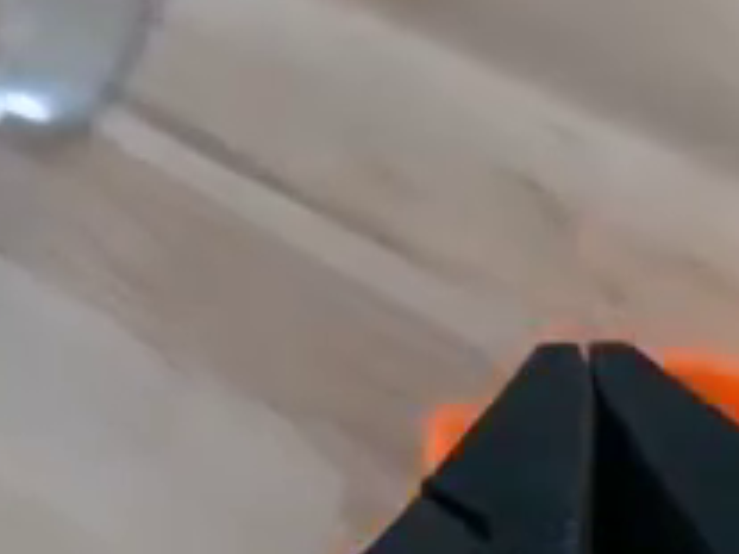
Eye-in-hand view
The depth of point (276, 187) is 27.0 cm.
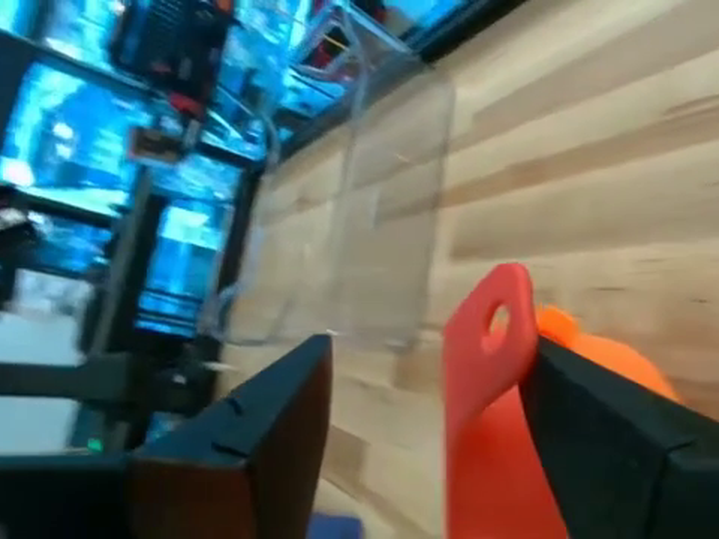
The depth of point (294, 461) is 7.6 cm.
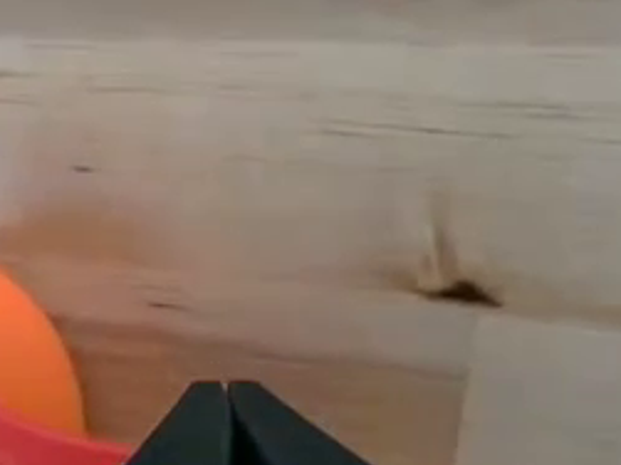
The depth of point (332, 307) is 15.7 cm.
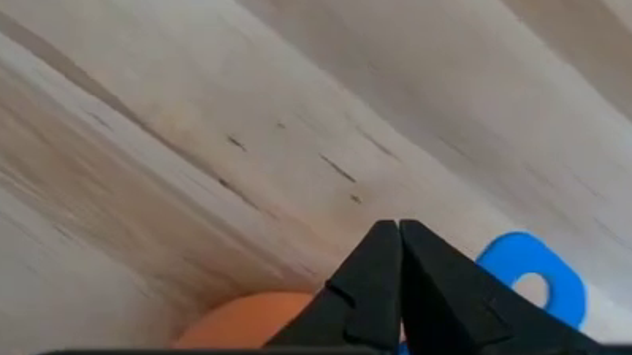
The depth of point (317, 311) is 6.7 cm.
